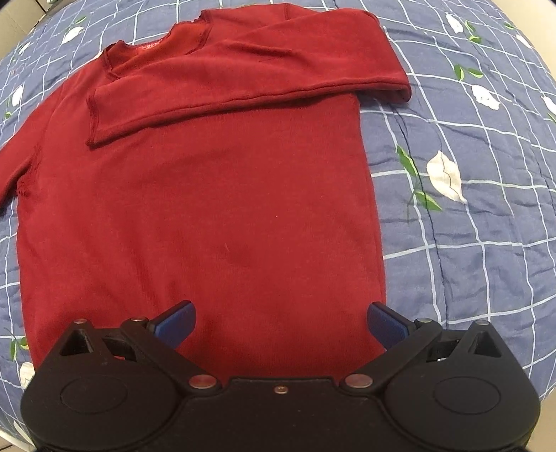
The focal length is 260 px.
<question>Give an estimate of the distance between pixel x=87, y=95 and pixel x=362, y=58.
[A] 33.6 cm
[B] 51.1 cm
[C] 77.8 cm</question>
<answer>[A] 33.6 cm</answer>
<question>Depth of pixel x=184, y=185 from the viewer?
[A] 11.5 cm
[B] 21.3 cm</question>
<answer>[B] 21.3 cm</answer>
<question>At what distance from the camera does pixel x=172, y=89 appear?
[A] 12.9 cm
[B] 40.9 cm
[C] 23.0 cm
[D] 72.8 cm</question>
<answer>[C] 23.0 cm</answer>
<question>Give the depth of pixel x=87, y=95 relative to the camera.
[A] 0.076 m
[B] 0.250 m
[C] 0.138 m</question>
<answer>[B] 0.250 m</answer>
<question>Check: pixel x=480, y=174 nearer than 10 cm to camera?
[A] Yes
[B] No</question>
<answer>[B] No</answer>
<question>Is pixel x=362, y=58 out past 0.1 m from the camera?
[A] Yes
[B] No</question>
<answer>[A] Yes</answer>
